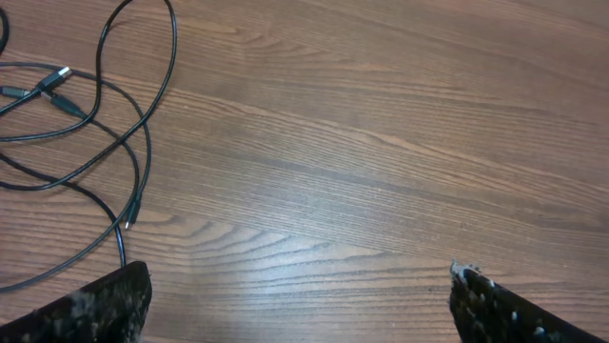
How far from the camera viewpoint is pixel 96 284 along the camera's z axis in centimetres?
7.5

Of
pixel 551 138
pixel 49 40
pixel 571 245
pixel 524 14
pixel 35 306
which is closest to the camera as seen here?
pixel 35 306

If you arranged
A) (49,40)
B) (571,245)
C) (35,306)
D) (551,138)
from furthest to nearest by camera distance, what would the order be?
(551,138) → (571,245) → (49,40) → (35,306)

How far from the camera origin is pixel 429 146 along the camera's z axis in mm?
451

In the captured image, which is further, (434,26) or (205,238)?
(434,26)

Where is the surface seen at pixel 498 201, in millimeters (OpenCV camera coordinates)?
(279, 42, 444)

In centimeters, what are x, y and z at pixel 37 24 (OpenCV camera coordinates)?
(-34.2, -18.8, 39.1)

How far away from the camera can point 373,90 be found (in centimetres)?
46.5

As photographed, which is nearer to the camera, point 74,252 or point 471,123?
point 74,252

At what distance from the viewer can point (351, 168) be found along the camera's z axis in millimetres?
413

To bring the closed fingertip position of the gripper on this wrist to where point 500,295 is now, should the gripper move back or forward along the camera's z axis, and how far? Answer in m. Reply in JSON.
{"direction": "back", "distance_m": 0.021}

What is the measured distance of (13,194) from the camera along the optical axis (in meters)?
0.32

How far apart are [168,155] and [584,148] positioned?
65.0cm

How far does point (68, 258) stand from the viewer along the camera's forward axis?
1.023ft

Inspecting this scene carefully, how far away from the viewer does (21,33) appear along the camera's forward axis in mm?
382

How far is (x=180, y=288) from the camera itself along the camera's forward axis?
1.064 feet

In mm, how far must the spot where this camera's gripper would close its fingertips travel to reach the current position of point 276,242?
272

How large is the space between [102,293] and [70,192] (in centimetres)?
33.1

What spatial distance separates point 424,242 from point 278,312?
20.4 centimetres

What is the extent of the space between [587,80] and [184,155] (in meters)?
0.72

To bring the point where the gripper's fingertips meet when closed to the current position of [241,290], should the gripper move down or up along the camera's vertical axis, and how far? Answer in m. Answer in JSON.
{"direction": "down", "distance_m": 0.094}

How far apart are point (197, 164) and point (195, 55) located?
16.0cm

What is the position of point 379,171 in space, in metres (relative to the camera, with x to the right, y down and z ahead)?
(0.100, 0.000, 0.420)

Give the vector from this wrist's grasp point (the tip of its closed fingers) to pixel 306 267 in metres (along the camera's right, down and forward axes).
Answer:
(0.003, 0.076, 0.263)

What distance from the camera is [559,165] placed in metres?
0.49

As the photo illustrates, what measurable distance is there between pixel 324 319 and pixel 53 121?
38.3 centimetres

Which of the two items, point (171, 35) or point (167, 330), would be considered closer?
point (167, 330)
